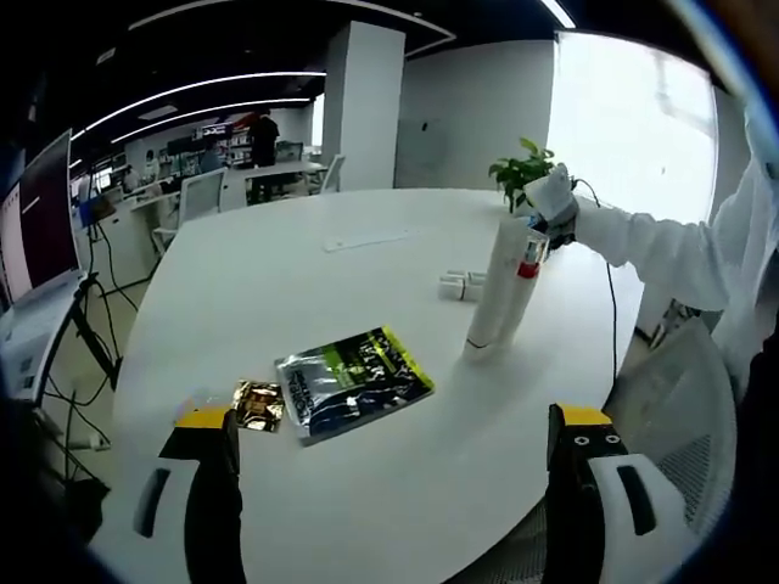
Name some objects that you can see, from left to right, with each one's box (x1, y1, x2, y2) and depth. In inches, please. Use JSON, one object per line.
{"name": "grey mesh chair", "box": [152, 168, 226, 255], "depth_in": 49.9}
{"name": "black monitor", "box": [201, 123, 232, 139], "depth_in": 135.0}
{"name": "gold foil packet", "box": [232, 380, 284, 432], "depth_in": 9.2}
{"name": "grey mesh chair", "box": [275, 141, 304, 163], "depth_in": 125.9}
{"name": "grey mesh chair", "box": [309, 155, 346, 195], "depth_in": 75.0}
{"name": "green potted plant", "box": [489, 137, 555, 213], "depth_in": 36.9}

